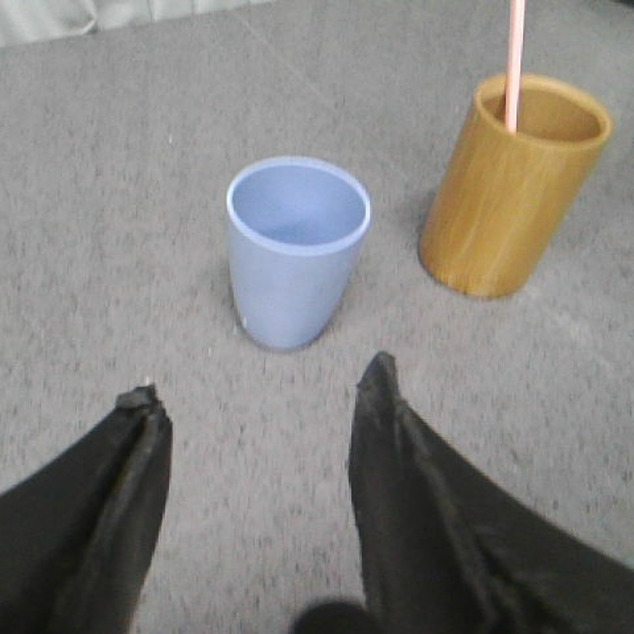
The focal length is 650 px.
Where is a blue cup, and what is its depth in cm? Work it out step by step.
Pixel: (297, 210)
Edge pixels: (299, 157), (299, 346)
Span in pixels = 346 - 157 = 189 px
Actual span ~ 11.5 cm
Distance = focal length * actual span / span in pixels = 650 * 11.5 / 189 = 39.6 cm
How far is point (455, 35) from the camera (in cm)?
72.9
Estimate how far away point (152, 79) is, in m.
0.62
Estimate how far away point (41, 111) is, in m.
0.57
